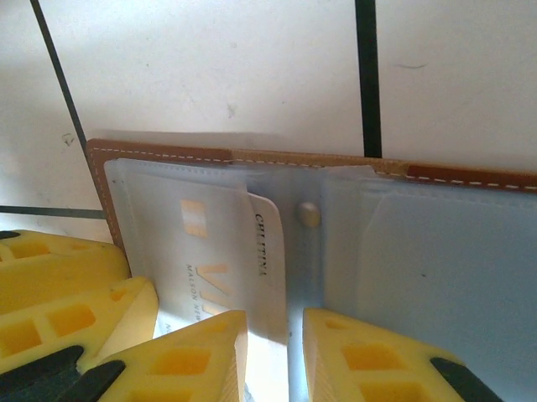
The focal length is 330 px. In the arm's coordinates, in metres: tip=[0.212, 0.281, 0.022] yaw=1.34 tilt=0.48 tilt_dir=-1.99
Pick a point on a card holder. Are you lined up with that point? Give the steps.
Card holder: pixel (428, 261)
Where the gripper would land: (275, 326)
Error right in the picture ≈ 0.034 m
Error up in the picture ≈ 0.029 m
Picture right, in the arm's axes = (cos(yaw), sin(yaw)) = (cos(1.34), sin(1.34)) = (0.229, 0.973)
Picture up, in the arm's axes = (-sin(yaw), cos(yaw)) = (-0.973, 0.229)
Move = error right × picture right + error up × picture up = 0.034 × (0.229, 0.973) + 0.029 × (-0.973, 0.229) = (-0.020, 0.040) m
Goal = tip + move = (0.212, 0.281) + (-0.020, 0.040) = (0.192, 0.321) m
Distance to move = √((-0.020)² + 0.040²) = 0.045 m
Lined up (within 0.02 m)? 0.045 ≥ 0.02, so no
